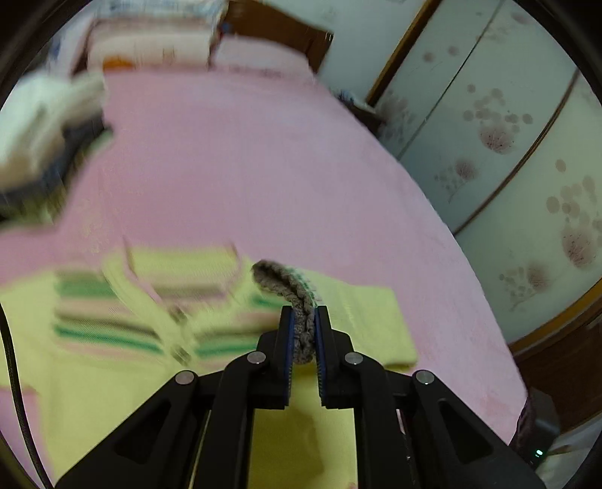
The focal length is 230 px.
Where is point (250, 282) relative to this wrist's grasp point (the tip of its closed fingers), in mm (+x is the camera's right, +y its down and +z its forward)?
(-50, -8, 96)

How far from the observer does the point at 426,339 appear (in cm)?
27.1

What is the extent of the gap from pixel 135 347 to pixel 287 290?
0.141m

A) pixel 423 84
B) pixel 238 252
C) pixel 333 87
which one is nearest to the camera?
pixel 238 252

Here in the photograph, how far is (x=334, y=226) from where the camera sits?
1.158 ft

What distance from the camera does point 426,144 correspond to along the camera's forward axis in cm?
124.1

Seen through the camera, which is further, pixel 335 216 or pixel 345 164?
pixel 345 164

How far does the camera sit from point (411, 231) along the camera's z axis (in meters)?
0.433

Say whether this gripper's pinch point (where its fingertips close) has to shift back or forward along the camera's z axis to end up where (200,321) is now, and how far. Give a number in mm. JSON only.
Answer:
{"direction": "forward", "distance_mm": 54}

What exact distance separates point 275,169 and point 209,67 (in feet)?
3.242

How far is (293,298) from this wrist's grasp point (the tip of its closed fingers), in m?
0.019

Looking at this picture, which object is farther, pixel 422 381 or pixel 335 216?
pixel 335 216

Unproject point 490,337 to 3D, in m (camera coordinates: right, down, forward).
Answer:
(0.391, 0.168, 0.334)

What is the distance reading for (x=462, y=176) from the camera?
3.385 feet

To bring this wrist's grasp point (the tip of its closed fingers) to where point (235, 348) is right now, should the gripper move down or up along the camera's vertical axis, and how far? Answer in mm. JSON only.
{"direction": "down", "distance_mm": 45}

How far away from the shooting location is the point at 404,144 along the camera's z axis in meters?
1.424

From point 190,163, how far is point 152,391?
1.078ft

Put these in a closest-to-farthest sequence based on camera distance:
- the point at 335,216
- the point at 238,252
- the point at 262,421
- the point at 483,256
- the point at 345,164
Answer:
the point at 262,421 < the point at 238,252 < the point at 335,216 < the point at 345,164 < the point at 483,256

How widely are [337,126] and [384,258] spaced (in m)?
0.583

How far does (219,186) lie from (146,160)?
144 mm

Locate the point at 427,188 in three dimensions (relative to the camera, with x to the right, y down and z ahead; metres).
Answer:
(0.809, -0.431, 1.280)

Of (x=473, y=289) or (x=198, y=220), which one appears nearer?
(x=198, y=220)

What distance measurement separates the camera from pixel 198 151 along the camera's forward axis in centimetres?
35.3

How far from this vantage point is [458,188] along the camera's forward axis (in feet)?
3.497

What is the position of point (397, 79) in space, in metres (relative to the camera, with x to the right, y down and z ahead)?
(0.799, -1.445, 1.369)

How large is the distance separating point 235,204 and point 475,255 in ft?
4.087

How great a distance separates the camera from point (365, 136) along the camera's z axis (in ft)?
2.537
